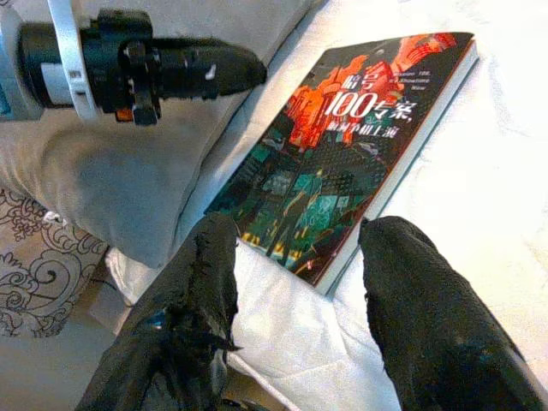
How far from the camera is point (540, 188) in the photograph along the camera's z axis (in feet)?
0.520

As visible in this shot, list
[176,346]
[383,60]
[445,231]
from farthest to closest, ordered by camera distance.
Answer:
[383,60]
[445,231]
[176,346]

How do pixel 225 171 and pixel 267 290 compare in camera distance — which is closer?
pixel 267 290

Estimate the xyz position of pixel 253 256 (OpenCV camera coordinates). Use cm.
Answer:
(-1.5, 4.0, 25.2)

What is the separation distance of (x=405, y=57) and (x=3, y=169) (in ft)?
1.115

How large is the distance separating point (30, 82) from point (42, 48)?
21 millimetres

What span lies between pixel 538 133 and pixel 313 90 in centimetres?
17.4

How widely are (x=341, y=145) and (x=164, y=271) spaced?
193mm

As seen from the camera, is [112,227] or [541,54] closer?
[541,54]

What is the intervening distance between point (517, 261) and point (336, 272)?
3.38 inches

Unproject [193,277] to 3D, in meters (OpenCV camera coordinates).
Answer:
(-0.016, 0.015, 0.069)

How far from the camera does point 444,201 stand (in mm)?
182

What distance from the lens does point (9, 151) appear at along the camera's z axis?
0.280 m

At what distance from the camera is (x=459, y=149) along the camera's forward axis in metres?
0.194

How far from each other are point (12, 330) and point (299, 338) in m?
0.376

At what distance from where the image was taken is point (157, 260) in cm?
30.8

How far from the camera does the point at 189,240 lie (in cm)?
8.4

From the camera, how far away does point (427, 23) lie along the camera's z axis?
0.270m

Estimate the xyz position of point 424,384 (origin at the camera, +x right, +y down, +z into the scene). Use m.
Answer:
(0.029, 0.035, 0.066)

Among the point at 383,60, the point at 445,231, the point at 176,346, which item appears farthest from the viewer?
the point at 383,60

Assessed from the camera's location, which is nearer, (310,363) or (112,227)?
(310,363)

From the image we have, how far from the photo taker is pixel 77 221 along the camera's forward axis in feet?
0.937

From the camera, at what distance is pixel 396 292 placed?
3.05 inches
